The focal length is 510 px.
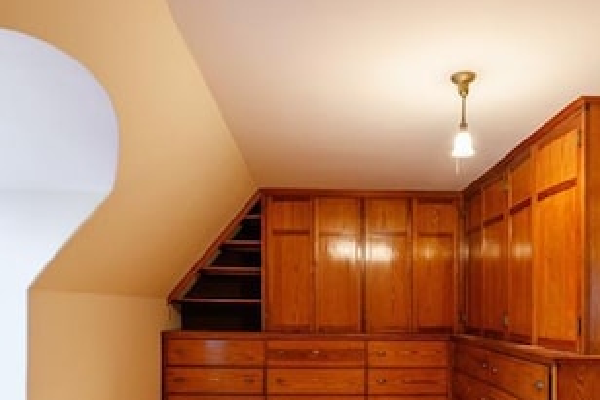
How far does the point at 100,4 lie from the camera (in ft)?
6.18

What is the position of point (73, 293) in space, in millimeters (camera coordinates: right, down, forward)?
(-1383, 595, 3155)

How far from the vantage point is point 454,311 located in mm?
4732

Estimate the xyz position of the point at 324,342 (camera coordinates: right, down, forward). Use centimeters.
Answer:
(23, 134, 458)

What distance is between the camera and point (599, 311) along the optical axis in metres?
2.59

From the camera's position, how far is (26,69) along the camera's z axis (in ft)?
6.97

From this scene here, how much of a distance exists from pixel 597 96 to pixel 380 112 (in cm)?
114

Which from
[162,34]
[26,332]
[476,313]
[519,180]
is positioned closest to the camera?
[162,34]

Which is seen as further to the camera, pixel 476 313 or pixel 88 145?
pixel 476 313

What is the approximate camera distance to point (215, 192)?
13.3 feet

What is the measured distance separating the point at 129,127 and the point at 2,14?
2.55 ft

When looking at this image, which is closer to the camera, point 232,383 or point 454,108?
point 454,108

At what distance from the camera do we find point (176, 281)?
15.9ft

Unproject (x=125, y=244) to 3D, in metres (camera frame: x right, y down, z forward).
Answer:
(-1.10, 0.31, 3.31)

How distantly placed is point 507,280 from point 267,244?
223 cm

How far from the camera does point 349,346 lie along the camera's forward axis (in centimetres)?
456

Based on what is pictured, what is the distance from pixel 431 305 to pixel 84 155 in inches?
134

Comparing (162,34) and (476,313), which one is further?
(476,313)

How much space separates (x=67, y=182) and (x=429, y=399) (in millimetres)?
3503

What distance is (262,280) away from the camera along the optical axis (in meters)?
4.92

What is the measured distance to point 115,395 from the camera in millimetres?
3603

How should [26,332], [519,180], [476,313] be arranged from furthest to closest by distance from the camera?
[476,313]
[519,180]
[26,332]

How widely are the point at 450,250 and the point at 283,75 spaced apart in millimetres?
2962
